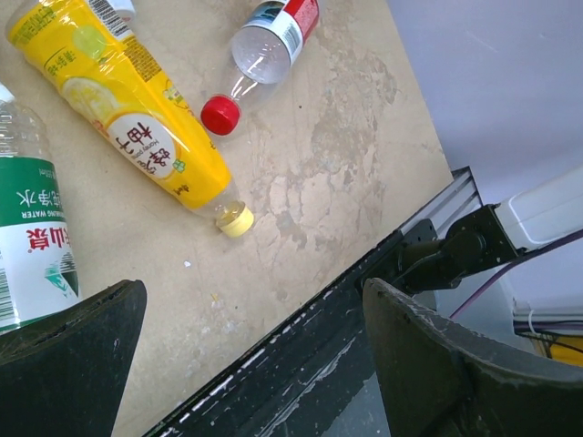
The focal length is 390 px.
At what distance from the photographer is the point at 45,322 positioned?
0.093 metres

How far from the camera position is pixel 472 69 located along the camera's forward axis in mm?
657

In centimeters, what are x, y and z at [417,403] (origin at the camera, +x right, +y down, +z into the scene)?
(3.1, 4.5, 9.6)

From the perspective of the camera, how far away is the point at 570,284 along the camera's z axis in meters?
0.701

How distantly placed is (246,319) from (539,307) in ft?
2.051

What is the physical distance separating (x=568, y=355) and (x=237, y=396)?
2.391ft

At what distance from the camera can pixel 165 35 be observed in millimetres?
359

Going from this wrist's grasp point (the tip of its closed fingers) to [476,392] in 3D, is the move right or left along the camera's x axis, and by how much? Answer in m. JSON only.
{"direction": "right", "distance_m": 0.047}

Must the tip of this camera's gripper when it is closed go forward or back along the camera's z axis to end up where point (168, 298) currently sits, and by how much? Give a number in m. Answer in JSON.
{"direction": "forward", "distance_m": 0.168}

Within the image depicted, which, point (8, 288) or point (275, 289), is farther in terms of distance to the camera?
point (275, 289)

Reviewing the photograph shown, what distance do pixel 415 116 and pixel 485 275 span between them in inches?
12.06

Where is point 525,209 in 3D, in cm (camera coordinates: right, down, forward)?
(23.3, -0.9, 40.2)

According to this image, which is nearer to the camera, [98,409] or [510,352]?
[510,352]

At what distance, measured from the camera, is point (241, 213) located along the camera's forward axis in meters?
0.334

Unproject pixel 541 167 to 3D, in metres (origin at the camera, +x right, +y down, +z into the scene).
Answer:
(0.408, -0.083, 0.657)

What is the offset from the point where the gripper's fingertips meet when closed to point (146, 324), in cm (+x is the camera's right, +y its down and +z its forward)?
(-9.9, 5.7, 15.2)

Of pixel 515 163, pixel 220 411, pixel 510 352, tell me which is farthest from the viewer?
pixel 515 163

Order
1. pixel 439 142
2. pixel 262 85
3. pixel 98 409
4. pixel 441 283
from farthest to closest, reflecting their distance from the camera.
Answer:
pixel 439 142 → pixel 441 283 → pixel 262 85 → pixel 98 409

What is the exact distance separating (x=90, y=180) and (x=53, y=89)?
2.87 inches

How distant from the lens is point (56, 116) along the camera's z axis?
0.282 metres

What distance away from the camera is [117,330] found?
0.387 ft

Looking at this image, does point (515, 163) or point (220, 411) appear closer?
point (220, 411)

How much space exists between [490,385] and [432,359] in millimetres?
22

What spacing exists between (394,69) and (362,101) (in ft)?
0.417

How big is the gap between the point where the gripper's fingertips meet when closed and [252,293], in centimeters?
23.0

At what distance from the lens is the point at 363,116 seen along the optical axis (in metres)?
0.551

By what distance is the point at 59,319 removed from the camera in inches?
3.78
